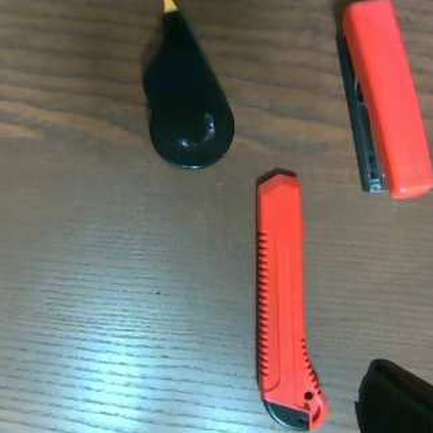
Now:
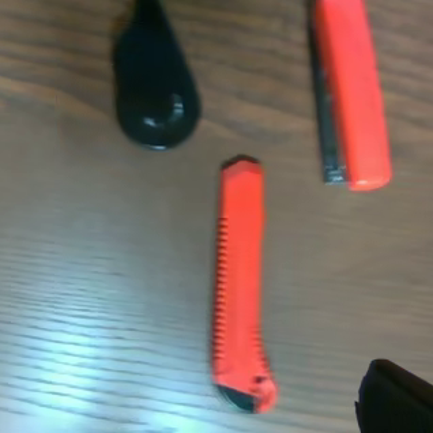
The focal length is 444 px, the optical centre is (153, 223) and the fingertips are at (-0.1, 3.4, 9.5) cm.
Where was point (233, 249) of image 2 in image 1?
[273, 264]
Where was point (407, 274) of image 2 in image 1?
out of view
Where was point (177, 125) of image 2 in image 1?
[211, 144]
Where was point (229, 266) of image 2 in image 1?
[270, 281]
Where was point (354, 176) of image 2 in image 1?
[394, 184]
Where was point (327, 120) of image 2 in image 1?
[363, 129]
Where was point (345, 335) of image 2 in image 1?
[397, 347]
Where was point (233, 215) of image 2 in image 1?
[272, 230]
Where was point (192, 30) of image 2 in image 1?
[221, 50]
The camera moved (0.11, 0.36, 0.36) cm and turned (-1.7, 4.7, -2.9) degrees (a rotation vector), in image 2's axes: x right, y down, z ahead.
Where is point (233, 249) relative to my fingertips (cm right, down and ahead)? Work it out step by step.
Same point in image 1: (273, 264)
Lens distortion: small
With the camera's turn undone = (273, 264) rotated by (1.7, -4.7, 2.9) degrees = (233, 255)
Shift in y = 255 - 249 = 6 px, too small to triangulate
Estimated depth: about 25.5 cm
Right of the camera = (x - centre x) * depth / focal length = (233 - 153) * 25.5 / 444 = 4.6 cm
Down from the camera = (y - centre y) * depth / focal length = (249 - 223) * 25.5 / 444 = 1.5 cm
From the fingertips = (right, down, depth) - fingertips = (4.6, 1.5, 25.5) - (-0.1, 3.4, 9.5) = (4.7, -1.9, 16.0) cm
Between the fingers? no
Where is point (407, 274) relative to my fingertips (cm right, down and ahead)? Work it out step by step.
Same point in image 1: out of view, so can't triangulate
Estimated depth: about 27.4 cm
Right of the camera: about 15.9 cm
Down from the camera: about 3.1 cm
From the fingertips = (right, down, depth) - fingertips = (15.9, 3.1, 27.4) - (-0.1, 3.4, 9.5) = (16.0, -0.3, 17.9) cm
Between the fingers? no
